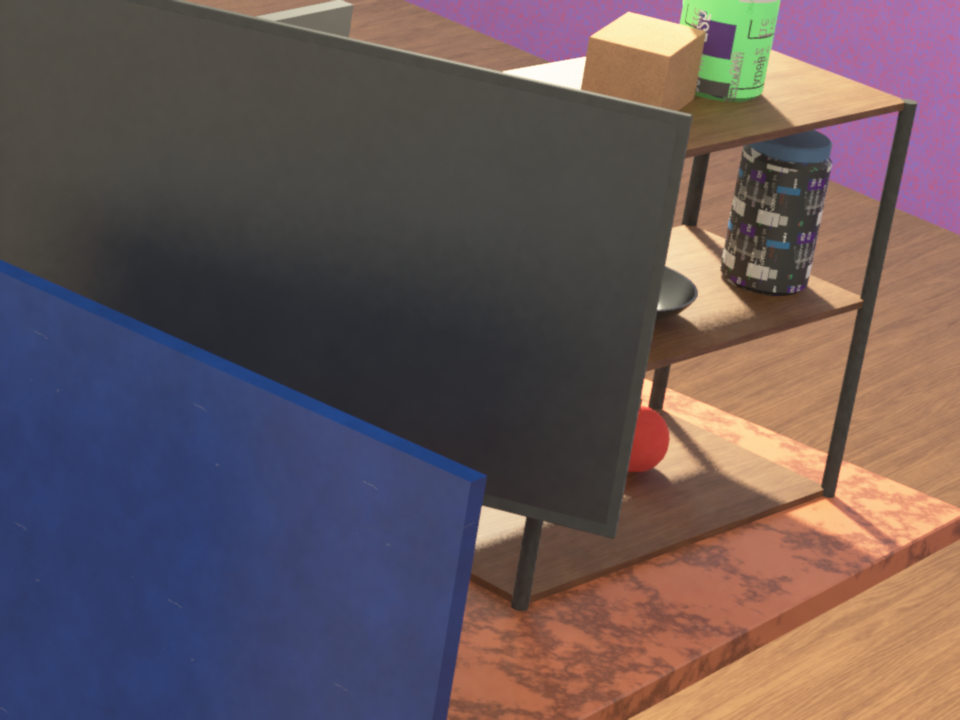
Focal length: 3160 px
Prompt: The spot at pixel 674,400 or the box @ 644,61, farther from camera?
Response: the spot at pixel 674,400

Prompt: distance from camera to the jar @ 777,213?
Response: 299 cm

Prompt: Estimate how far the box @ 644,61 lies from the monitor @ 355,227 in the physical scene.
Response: 32 cm

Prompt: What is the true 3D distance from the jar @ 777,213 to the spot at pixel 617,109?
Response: 48 cm

